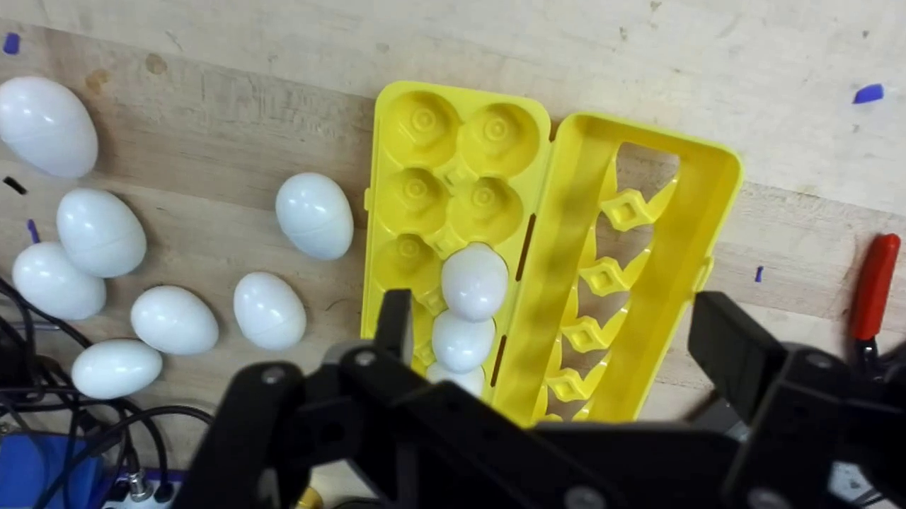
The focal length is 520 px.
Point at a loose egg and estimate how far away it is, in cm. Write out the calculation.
Location: (315, 215)
Opposite edges: (300, 173), (329, 259)
Size in pixels = sqrt((329 - 300)**2 + (259 - 173)**2) = 91 px
Real size ~ 5.8 cm
Distance from the camera = focal length * real size / size in pixels = 520 * 5.8 / 91 = 33.1 cm
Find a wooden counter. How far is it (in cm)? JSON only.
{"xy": [233, 46], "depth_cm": 30.9}
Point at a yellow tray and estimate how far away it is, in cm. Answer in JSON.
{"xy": [422, 122], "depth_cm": 32.1}
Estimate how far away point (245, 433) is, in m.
0.09
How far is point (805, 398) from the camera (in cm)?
9.5
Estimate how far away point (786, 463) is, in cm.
7.8
